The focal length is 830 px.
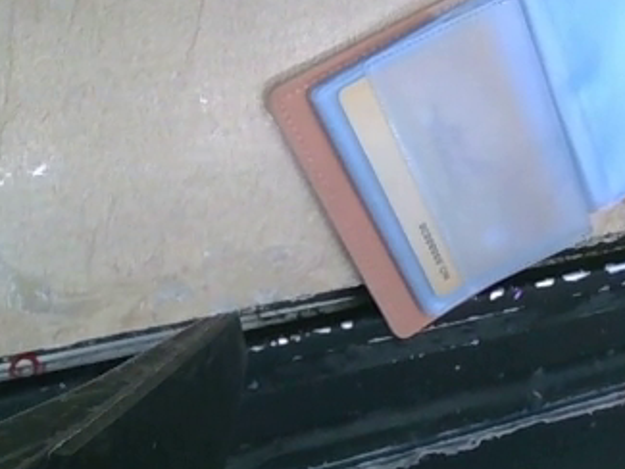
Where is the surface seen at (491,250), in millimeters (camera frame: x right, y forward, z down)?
(64, 288, 6)

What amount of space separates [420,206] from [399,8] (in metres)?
0.065

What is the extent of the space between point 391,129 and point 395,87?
0.045 feet

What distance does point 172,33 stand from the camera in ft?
0.813

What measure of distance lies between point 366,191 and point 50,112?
95mm

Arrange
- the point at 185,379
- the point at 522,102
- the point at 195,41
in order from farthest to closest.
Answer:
1. the point at 522,102
2. the point at 195,41
3. the point at 185,379

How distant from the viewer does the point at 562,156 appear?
0.283m

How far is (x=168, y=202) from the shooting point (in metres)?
0.269

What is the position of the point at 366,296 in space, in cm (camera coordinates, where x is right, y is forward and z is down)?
(2.0, 30.3, 2.2)

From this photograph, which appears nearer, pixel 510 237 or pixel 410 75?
pixel 410 75

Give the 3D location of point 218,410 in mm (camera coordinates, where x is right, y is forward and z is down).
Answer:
(-14, 138, 28)

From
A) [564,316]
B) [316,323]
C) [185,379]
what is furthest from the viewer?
[564,316]

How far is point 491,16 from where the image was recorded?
25.8cm

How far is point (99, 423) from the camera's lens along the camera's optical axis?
100mm

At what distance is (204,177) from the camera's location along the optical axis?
0.269 metres

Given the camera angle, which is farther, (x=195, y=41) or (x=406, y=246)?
(x=406, y=246)

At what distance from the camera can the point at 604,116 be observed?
280mm

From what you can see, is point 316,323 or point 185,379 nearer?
point 185,379

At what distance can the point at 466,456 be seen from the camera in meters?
0.332

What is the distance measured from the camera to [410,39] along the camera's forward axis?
255 mm

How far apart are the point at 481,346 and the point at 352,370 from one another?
52 mm

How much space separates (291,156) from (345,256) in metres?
0.042

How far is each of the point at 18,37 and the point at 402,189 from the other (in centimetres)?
12.0
